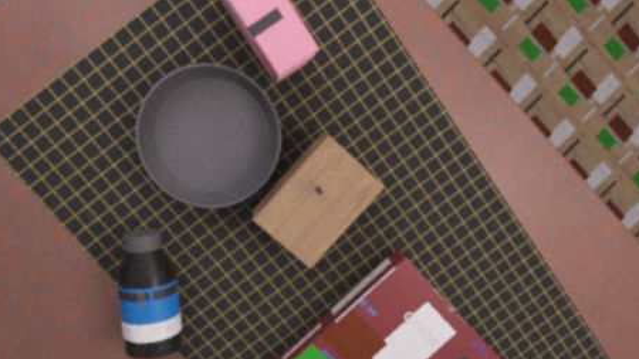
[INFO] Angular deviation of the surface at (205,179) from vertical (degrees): 90 deg
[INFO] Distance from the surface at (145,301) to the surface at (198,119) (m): 0.157 m
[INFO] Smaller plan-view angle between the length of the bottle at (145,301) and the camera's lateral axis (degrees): 88 deg
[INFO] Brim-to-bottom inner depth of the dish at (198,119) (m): 0.027 m
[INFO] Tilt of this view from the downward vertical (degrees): 9 deg
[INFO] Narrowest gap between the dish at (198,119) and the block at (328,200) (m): 0.011 m
